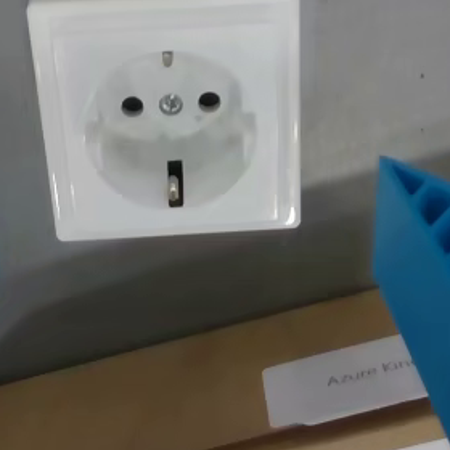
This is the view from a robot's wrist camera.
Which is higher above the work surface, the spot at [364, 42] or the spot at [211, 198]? Of the spot at [364, 42] and the spot at [211, 198], the spot at [211, 198] is higher.
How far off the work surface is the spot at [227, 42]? The spot at [227, 42] is 4.8 centimeters above the work surface.
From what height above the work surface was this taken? The lens's height over the work surface is 25.4 centimeters.
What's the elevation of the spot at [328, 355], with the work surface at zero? The spot at [328, 355] is 3.2 centimeters above the work surface.
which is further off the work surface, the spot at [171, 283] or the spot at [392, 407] Of the spot at [171, 283] and the spot at [392, 407], the spot at [392, 407] is higher.
